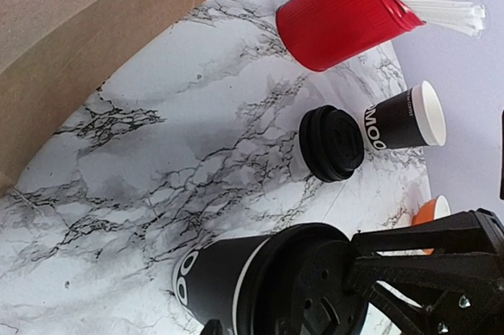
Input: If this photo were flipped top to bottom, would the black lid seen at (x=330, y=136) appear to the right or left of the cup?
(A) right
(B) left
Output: B
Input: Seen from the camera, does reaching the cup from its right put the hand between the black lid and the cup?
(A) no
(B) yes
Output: A
